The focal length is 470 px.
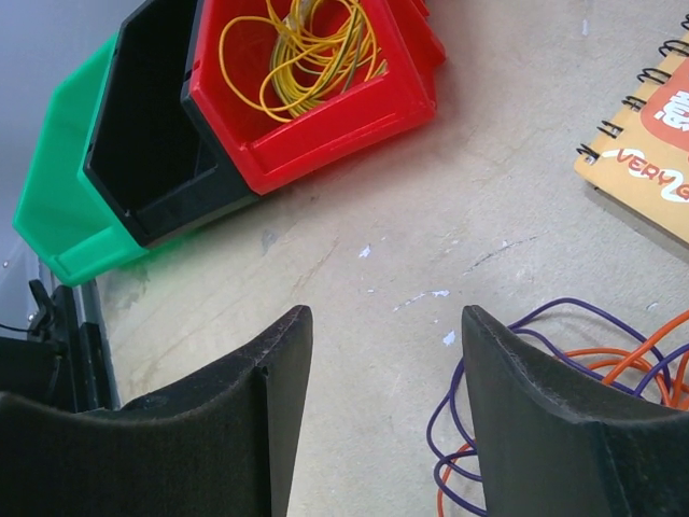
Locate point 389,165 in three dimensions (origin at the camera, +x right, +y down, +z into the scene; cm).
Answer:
(2.6, -5.2, 26.3)

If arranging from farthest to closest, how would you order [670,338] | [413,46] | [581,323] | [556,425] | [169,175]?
[169,175] → [413,46] → [581,323] → [670,338] → [556,425]

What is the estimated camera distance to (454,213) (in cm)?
22.3

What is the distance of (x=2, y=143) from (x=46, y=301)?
0.720 feet

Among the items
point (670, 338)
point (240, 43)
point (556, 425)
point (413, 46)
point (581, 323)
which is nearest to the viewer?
point (556, 425)

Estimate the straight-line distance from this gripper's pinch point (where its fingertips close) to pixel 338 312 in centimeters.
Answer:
10.6

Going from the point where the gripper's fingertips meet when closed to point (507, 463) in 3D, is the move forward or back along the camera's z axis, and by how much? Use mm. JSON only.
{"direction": "back", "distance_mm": 60}

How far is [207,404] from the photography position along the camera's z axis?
0.240 feet

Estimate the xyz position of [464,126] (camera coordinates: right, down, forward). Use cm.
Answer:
(6.2, -6.8, 23.6)

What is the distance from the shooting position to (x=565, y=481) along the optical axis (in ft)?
0.19

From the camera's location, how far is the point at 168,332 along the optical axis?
1.172ft

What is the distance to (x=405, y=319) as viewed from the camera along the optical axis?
223 millimetres

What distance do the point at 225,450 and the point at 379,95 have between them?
7.36 inches

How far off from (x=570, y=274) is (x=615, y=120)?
0.206 ft

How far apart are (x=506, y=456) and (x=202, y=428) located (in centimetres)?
5.8

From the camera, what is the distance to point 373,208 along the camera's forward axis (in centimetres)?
26.0

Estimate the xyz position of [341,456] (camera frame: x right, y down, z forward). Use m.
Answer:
(-0.001, 0.094, 0.222)

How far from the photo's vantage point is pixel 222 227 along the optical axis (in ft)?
1.16

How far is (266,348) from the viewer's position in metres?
0.11

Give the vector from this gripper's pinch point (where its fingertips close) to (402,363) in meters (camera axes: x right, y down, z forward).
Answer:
(0.014, 0.031, 0.068)

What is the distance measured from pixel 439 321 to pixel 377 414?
0.172ft

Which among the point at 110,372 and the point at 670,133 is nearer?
the point at 670,133

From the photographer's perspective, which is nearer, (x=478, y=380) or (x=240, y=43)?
(x=478, y=380)

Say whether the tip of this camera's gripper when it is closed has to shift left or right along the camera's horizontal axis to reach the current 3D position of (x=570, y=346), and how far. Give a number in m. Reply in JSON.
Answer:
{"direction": "right", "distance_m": 0.072}

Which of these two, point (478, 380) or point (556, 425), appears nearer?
point (556, 425)

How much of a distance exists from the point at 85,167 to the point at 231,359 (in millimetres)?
287

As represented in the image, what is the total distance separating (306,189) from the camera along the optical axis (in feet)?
1.00
